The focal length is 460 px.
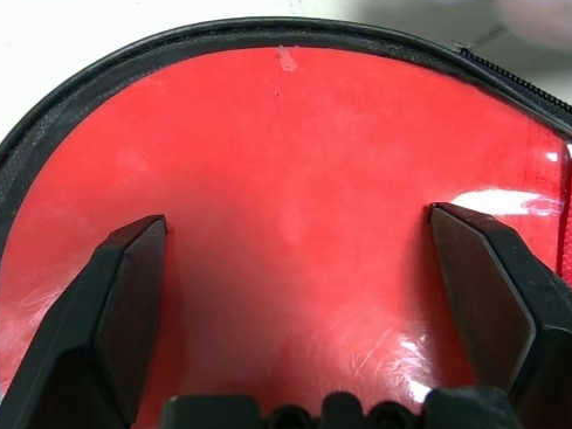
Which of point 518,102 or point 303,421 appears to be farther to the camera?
point 518,102

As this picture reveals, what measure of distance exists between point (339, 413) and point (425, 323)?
0.189 feet

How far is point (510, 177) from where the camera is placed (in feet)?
0.413

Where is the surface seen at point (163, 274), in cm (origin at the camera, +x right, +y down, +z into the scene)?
(-3.0, 1.5, 11.3)

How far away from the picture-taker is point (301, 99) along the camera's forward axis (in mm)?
127

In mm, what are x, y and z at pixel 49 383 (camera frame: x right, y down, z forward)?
(-36, 26, 69)

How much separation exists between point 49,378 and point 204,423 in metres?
0.027

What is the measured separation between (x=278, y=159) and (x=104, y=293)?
5.8 centimetres

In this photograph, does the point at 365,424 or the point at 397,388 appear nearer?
the point at 365,424

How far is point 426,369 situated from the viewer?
4.33 inches

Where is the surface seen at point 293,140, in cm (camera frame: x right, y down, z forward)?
(0.2, -2.0, 12.5)

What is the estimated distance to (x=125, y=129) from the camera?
120 mm

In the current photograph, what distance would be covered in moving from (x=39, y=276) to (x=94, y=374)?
0.143 ft

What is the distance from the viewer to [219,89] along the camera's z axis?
0.126 metres

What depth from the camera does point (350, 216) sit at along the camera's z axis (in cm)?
12.1

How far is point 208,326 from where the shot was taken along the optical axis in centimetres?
11.0

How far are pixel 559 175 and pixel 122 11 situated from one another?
0.444 feet

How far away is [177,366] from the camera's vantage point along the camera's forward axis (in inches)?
4.27

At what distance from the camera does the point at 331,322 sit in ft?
0.365

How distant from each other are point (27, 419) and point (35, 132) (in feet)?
0.259
